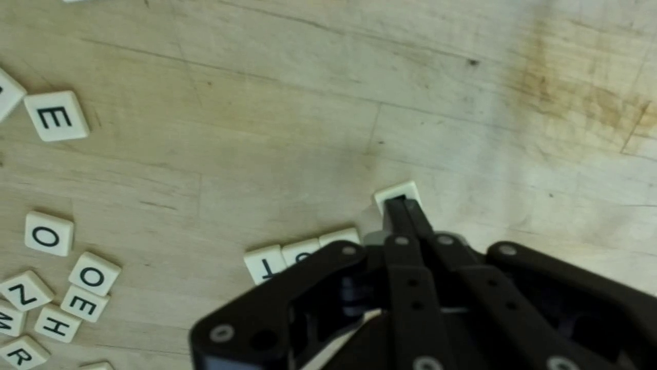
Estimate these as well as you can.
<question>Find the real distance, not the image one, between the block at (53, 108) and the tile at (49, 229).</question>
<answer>Measured point to point, the block at (53, 108) and the tile at (49, 229) are 58 mm apart.</answer>
